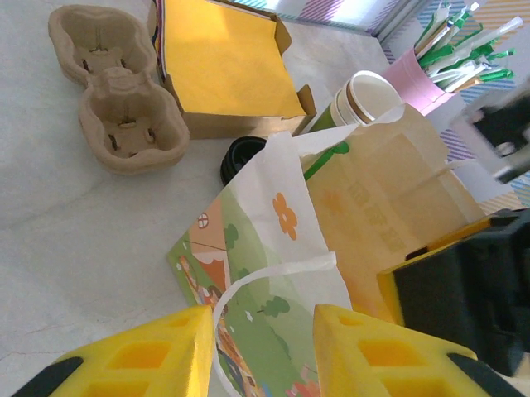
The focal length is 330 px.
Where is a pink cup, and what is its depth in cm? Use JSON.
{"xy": [415, 87], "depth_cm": 49.2}
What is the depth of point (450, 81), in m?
0.468
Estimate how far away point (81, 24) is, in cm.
37.6
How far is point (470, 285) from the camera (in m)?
0.143
